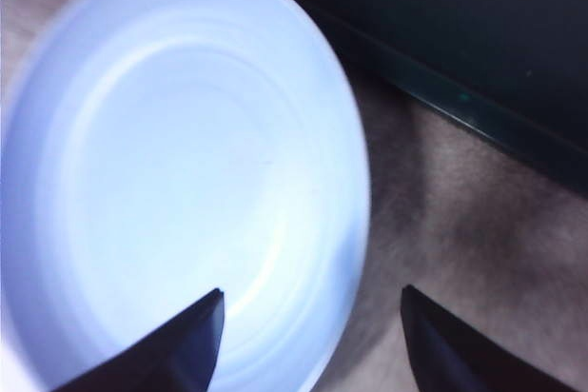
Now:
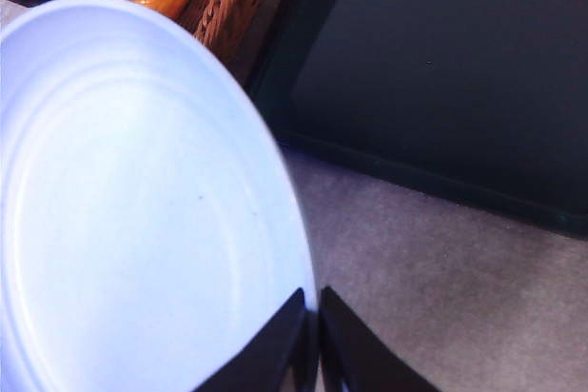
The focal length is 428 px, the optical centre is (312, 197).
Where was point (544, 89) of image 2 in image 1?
out of view
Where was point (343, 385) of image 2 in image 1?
on the gripper
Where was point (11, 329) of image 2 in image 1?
out of view
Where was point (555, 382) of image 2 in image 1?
out of view
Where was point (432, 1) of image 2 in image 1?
out of view
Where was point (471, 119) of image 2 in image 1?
out of view
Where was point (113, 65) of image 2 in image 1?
out of view
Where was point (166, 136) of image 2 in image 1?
out of view
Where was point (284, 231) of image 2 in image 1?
moved
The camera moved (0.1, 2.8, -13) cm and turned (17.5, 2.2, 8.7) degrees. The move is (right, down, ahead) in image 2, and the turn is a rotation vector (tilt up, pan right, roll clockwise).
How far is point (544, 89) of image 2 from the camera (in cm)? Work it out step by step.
In image 1: out of view, so can't triangulate
Depth by eye: about 25.2 cm
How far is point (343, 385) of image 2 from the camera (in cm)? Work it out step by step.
In image 1: it moves with the camera, so can't triangulate
Depth by eye: about 8.1 cm
